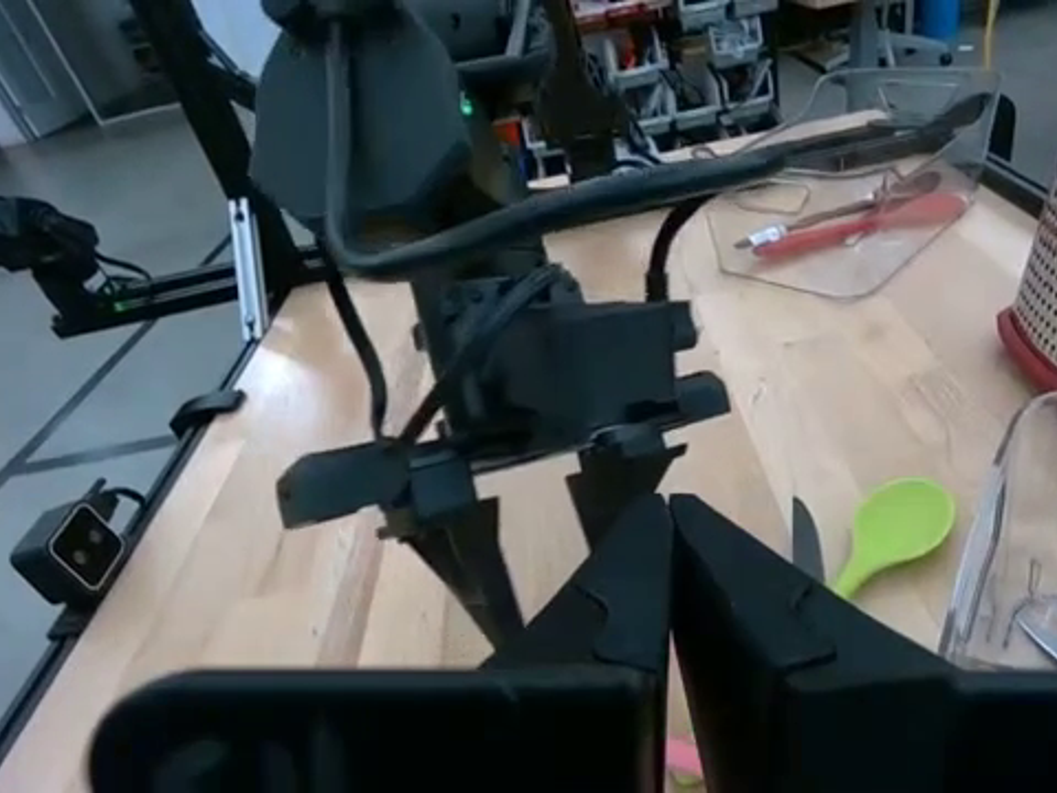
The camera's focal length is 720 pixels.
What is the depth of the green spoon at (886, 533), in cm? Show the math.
Physical size ≈ 3.8 cm
Endpoints: (868, 499), (903, 563)
Size in the image = sqrt((903 - 868)^2 + (563 - 499)^2) = 73 px
Distance = focal length * physical size / size in the image = 720 * 3.8 / 73 = 37.5 cm
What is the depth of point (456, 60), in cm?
25.7
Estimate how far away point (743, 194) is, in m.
0.77
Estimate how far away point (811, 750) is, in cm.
5.2
